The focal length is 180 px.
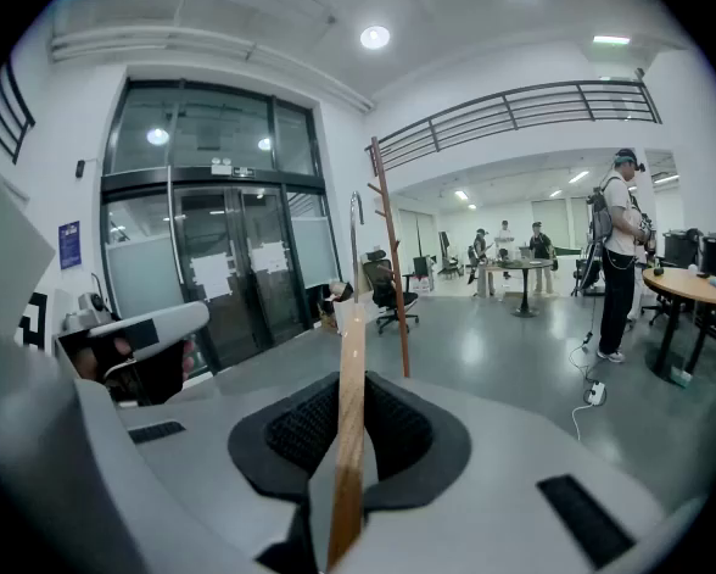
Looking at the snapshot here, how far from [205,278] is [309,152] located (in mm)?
3307

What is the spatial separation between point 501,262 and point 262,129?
459.9cm

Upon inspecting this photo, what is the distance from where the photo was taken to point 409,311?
3666mm

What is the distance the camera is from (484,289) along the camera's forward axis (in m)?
3.771

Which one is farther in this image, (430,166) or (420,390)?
(430,166)

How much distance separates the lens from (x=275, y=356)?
2.491 metres

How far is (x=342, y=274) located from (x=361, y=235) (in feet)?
3.160

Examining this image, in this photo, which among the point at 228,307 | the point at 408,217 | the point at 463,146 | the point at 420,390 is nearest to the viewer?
the point at 420,390

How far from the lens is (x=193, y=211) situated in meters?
1.860

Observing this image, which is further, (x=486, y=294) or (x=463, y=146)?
(x=486, y=294)

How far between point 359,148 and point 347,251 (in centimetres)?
285.0

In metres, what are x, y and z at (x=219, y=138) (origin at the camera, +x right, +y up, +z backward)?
(-2.192, 2.347, -1.996)

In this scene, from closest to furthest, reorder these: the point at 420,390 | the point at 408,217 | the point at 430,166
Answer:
the point at 420,390 → the point at 430,166 → the point at 408,217

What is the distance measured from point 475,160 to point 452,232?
199.25 inches

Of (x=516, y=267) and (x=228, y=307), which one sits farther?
(x=228, y=307)

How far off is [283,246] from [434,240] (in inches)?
277.73

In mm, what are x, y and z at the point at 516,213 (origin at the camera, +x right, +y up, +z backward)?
(6029, 2716, -5428)

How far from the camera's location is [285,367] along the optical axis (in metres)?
2.184

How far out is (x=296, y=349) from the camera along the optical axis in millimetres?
2661

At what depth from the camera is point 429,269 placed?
5.591 m

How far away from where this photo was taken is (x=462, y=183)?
12.896 ft

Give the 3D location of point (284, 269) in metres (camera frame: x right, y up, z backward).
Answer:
(-1.236, 0.282, -2.953)

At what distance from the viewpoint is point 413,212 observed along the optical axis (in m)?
6.701
